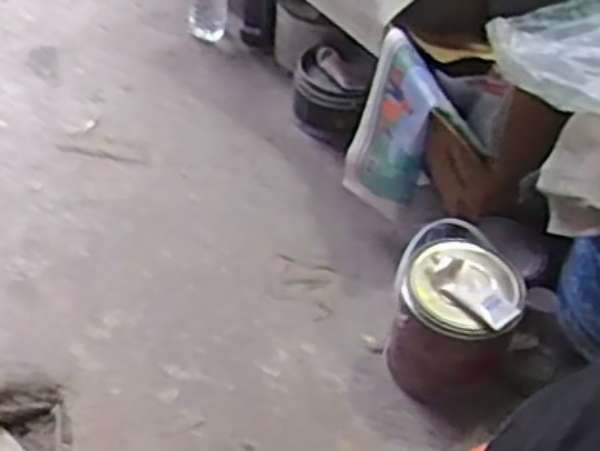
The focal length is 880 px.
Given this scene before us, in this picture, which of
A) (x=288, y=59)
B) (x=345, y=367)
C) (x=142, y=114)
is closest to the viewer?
(x=345, y=367)

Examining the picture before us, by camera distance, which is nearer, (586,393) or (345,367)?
(586,393)

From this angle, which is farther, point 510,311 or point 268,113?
point 268,113

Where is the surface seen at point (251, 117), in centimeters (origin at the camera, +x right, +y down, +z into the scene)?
(-8.3, -18.5, 152.1)

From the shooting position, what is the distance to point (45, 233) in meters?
1.299

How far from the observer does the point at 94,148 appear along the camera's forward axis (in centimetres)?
145.2

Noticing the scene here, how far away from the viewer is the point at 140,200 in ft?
4.509

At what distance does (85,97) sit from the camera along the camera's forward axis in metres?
1.529

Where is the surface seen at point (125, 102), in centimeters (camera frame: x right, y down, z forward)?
(-29.8, -21.0, 152.6)

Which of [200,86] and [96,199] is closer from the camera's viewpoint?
[96,199]

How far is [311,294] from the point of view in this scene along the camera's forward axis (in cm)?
127.8

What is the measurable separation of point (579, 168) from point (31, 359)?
73.3cm

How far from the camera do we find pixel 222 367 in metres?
1.166

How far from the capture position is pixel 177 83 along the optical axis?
1.554m

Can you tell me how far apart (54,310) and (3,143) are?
36.2 cm

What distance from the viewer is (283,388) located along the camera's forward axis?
1.163m

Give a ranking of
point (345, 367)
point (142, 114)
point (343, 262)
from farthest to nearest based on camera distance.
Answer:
point (142, 114) > point (343, 262) > point (345, 367)

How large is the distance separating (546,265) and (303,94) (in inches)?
20.14

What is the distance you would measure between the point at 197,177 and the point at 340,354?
1.305 feet

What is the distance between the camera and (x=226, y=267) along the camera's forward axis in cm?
129.2

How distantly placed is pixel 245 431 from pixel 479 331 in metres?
0.318

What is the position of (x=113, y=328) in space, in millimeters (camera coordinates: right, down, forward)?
(-248, 137, 1184)

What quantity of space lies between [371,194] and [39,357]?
20.57 inches
